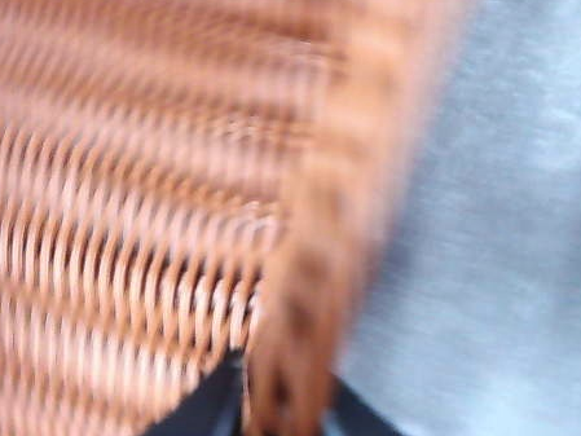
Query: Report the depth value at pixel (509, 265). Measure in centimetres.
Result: About 14.4 centimetres from the camera.
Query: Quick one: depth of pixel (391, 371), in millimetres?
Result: I'd say 151 millimetres.
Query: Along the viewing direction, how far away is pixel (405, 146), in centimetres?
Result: I'd say 15.3 centimetres.
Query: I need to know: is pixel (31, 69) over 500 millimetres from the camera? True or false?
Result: False.
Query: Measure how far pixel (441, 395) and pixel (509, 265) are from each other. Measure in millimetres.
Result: It's about 37 millimetres.
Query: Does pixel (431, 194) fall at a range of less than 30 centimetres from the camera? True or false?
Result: True.
